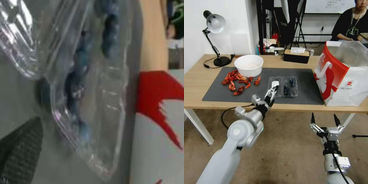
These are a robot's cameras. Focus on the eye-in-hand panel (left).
the spot at (149, 78) camera depth	502 mm
3D distance between the spot at (176, 3) and the spot at (149, 78)	1591 mm
larger camera distance the spot at (94, 126) or the spot at (176, 3)	the spot at (176, 3)
